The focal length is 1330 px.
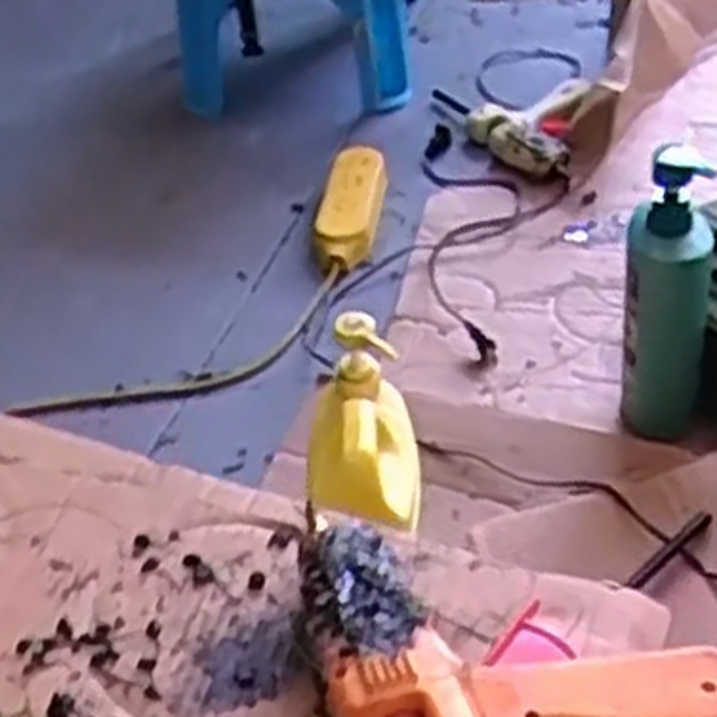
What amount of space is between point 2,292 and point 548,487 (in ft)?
2.036

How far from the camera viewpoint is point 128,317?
135.6 centimetres

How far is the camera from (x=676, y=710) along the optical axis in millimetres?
517

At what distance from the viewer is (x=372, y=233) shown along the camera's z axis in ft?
4.504

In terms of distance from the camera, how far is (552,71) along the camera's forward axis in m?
1.609

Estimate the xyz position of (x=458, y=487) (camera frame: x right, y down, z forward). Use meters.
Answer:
(0.082, 0.106, 1.103)

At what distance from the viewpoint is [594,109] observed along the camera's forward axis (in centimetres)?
142.7

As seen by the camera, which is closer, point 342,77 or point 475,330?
point 475,330

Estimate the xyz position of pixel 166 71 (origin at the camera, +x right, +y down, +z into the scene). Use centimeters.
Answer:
(-25.1, -37.4, 174.5)

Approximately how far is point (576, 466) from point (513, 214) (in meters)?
0.389

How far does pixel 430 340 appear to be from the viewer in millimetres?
1262

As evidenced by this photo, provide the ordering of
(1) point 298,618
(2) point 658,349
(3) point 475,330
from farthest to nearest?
1. (3) point 475,330
2. (2) point 658,349
3. (1) point 298,618

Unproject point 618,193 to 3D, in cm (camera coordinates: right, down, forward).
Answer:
(27.0, -17.1, 141.3)

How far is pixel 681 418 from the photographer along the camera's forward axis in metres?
1.121

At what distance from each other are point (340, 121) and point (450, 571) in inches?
41.25

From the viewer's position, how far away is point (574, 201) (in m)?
1.424

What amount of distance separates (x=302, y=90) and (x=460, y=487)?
2.161ft

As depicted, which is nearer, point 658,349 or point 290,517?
point 290,517

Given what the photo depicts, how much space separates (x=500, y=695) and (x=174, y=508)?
0.665 ft

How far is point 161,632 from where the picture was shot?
0.600m

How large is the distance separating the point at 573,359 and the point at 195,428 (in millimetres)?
348

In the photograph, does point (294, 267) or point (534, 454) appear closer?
point (534, 454)

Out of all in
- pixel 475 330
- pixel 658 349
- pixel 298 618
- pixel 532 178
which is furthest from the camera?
pixel 532 178
